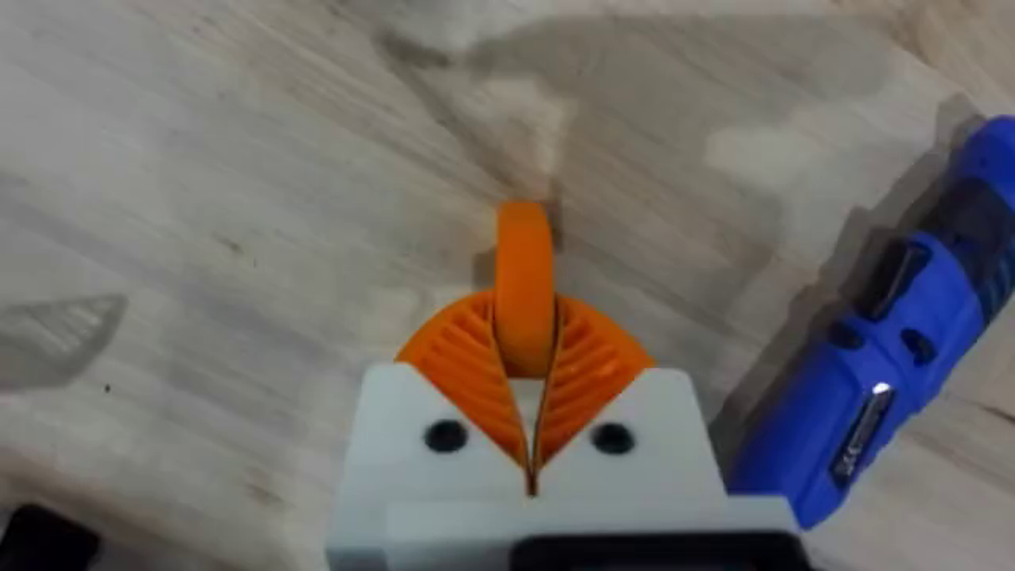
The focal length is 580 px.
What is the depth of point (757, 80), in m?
0.235
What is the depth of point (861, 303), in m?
0.241
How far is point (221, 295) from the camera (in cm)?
27.2
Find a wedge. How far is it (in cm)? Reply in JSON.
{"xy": [525, 286], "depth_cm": 18.6}
